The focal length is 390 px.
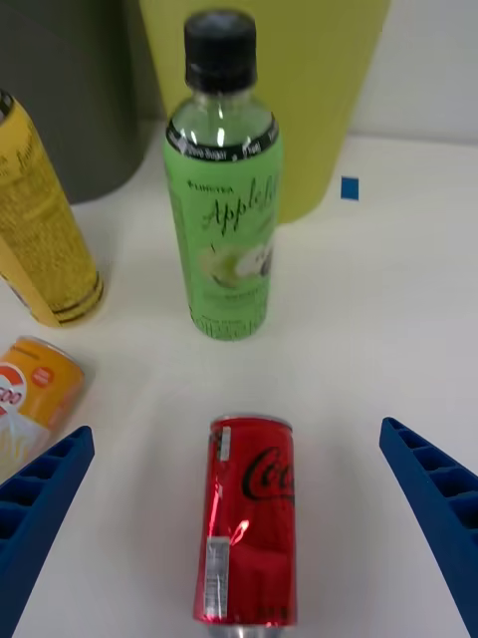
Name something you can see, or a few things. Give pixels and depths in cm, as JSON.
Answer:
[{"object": "orange-and-white can", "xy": [34, 394], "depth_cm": 23.7}, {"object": "gray bin", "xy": [70, 91], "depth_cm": 31.3}, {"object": "green bottle", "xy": [224, 219], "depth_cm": 20.7}, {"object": "light green bin", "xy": [308, 81], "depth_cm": 27.1}, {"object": "yellow-labelled bottle", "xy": [40, 229], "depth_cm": 24.4}, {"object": "red can", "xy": [249, 519], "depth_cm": 19.1}]

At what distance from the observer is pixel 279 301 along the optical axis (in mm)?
328

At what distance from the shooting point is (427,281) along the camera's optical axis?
0.342 metres

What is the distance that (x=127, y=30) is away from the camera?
381 millimetres

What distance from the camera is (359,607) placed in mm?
216

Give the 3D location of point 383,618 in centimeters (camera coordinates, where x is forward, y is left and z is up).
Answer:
(21.4, -8.1, -16.5)

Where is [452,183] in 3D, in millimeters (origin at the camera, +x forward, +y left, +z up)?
(414, -230, 145)

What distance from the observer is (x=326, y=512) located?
0.242 metres

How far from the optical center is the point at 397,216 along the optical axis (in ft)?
1.264

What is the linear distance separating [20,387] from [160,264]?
15.9 centimetres

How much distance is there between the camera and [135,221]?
14.86 inches

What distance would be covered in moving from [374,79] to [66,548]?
0.508 metres

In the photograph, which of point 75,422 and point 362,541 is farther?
point 75,422

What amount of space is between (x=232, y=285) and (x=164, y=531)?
158mm

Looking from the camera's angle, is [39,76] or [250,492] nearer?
[250,492]

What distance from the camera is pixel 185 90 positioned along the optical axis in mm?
288

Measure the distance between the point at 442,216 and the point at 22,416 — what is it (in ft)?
1.316
